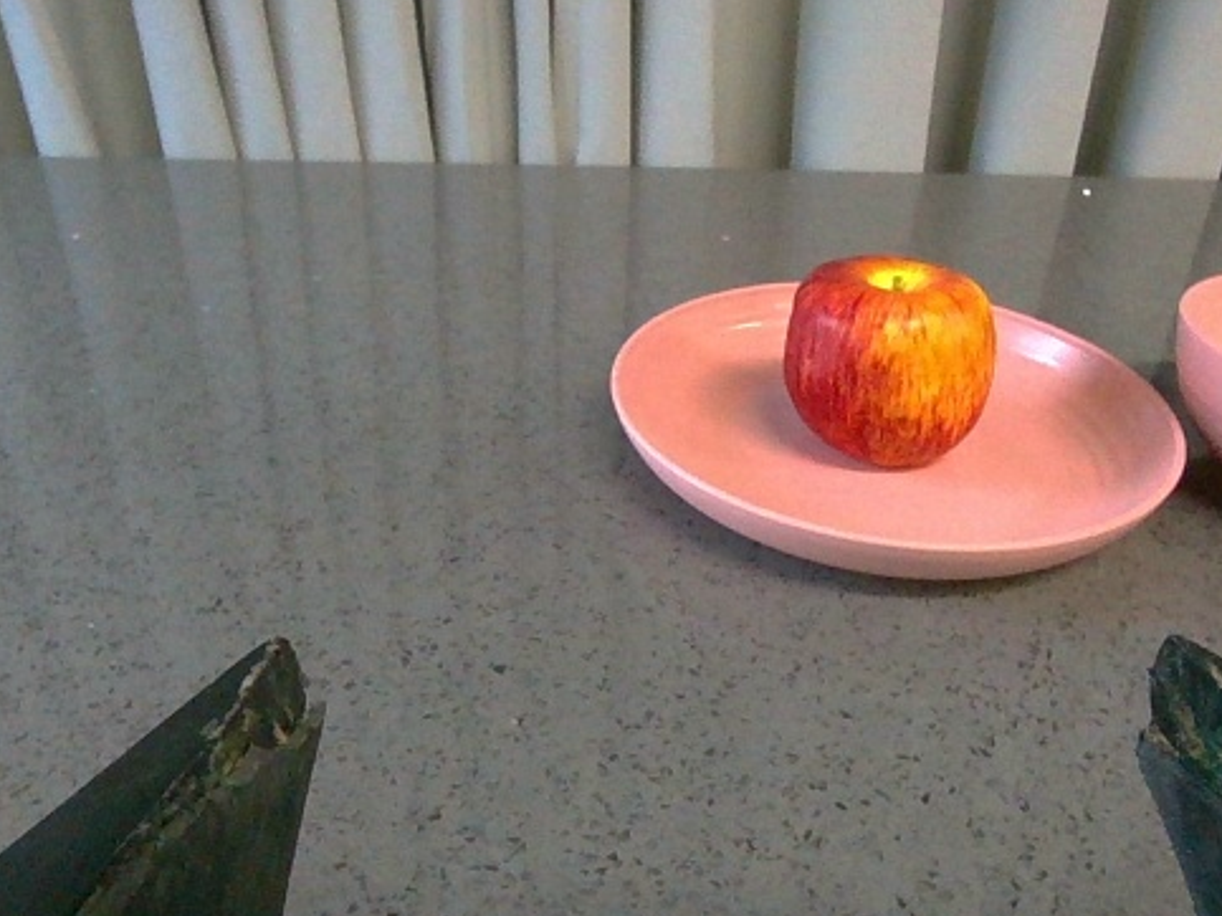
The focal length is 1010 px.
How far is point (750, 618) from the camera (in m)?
0.29
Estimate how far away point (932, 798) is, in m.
0.23
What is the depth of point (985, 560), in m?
0.28
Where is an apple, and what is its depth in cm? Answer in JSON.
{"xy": [891, 358], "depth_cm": 31.7}
